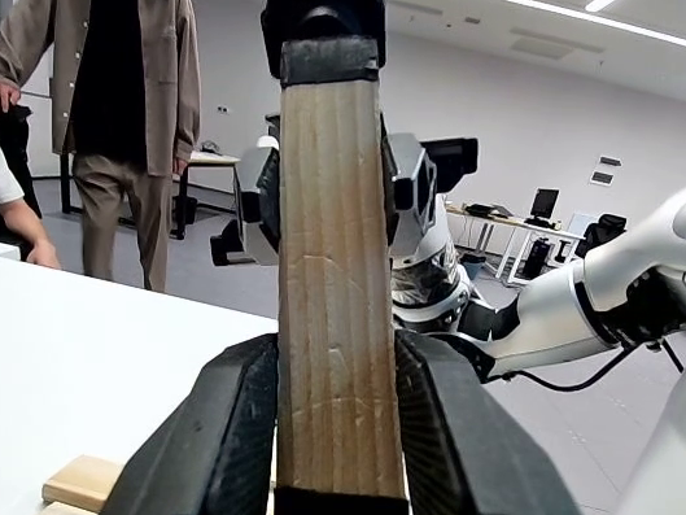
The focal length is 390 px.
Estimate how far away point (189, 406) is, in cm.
6.7
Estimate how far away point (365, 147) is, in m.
0.107
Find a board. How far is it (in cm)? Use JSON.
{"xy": [340, 445], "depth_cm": 8.7}
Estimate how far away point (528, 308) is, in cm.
33.3
